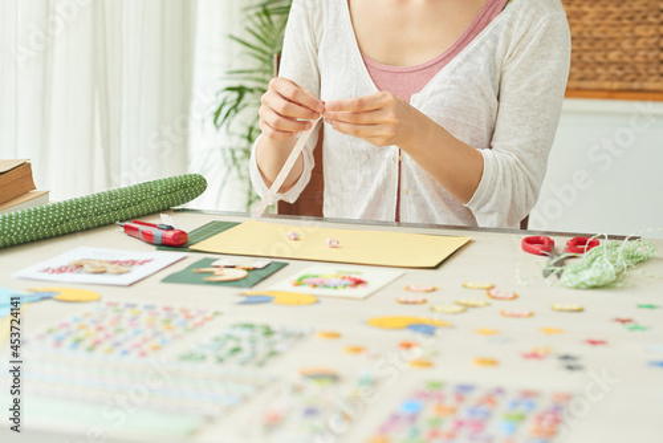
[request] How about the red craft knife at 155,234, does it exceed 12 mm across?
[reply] yes
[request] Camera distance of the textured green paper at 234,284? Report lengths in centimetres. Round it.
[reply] about 147 cm
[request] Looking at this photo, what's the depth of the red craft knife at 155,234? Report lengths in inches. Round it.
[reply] about 65 in
